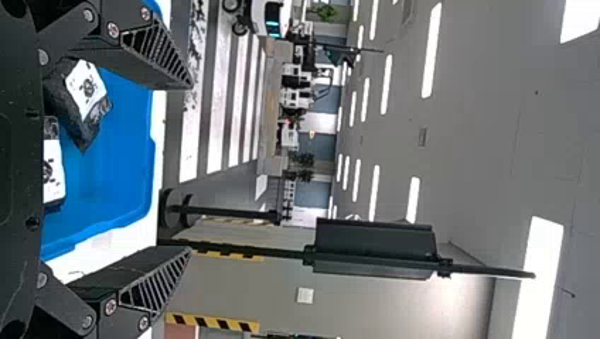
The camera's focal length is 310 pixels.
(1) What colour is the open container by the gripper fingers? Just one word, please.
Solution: Blue
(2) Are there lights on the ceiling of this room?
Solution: Yes, there are several bright strip lights on the ceiling.
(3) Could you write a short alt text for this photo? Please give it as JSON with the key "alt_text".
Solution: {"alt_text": "Sideways view from a robot's wrist, with black gripper fingers near a container of packets and a large room with ceiling lights beyond"}
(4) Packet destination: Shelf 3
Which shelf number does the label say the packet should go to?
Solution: The label says the packet should go to shelf 3.
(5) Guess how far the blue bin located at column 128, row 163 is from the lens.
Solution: I'd say 0.45 m.
